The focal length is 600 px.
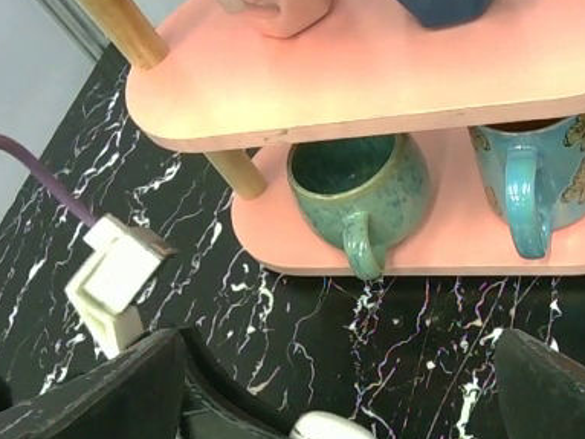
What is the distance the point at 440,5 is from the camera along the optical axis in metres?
0.335

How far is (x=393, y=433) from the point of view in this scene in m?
0.426

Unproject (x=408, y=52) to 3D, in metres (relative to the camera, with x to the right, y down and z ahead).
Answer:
(0.069, -0.098, 0.356)

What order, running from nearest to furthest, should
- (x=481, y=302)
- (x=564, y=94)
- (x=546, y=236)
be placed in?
1. (x=564, y=94)
2. (x=546, y=236)
3. (x=481, y=302)

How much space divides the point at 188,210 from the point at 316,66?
0.315m

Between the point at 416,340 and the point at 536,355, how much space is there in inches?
14.04

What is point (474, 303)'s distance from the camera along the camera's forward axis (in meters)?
0.458

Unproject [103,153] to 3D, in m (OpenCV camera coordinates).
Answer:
(-0.239, -0.082, 0.789)

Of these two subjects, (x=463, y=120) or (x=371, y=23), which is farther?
(x=371, y=23)

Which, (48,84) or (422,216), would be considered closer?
(422,216)

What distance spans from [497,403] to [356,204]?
17.3cm

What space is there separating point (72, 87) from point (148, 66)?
527 millimetres

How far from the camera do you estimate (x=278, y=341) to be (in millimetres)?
515

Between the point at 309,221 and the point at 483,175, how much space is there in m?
0.136

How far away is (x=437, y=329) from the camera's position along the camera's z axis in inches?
18.02

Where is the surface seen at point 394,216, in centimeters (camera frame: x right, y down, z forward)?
(7.6, -0.2, 44.1)

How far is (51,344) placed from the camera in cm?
63.2

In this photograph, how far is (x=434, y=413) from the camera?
421 mm

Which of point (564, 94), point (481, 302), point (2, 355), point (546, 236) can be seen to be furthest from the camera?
point (2, 355)

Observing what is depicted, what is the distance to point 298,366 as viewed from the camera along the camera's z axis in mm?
493

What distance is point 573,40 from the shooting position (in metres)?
0.308

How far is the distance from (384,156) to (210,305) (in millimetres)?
229

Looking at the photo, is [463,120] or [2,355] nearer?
[463,120]
